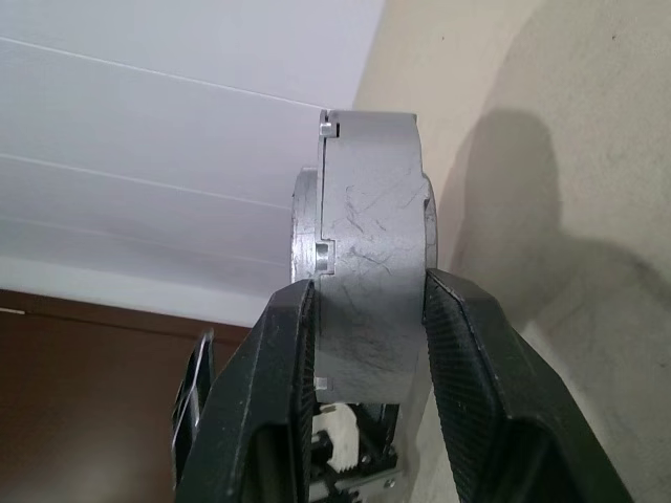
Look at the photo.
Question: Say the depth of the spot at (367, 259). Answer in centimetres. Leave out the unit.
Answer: 9.4

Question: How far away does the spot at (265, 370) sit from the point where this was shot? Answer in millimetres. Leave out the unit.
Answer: 66

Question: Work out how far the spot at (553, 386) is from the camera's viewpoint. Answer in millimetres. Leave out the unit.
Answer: 63

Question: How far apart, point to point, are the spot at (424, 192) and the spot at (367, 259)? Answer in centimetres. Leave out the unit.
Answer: 2.2

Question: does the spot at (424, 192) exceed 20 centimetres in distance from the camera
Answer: no

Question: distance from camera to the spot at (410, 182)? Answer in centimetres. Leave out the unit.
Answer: 10.1

